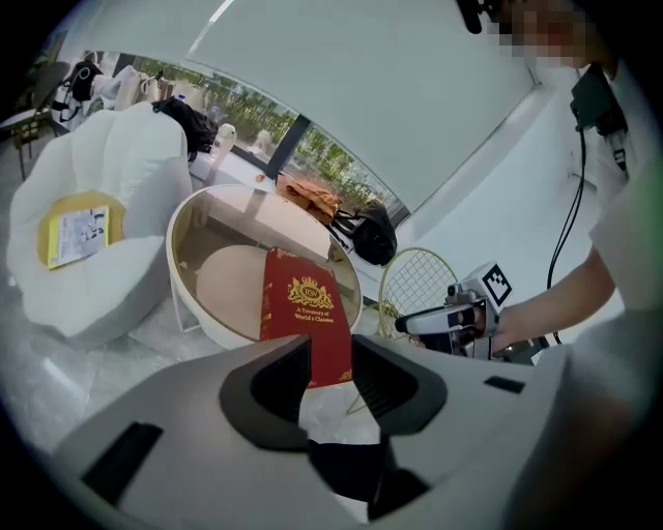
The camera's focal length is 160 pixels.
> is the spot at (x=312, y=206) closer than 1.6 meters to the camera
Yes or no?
yes
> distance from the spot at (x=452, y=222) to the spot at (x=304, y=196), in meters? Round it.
0.89 meters
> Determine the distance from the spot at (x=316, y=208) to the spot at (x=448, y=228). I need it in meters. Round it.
0.81 meters
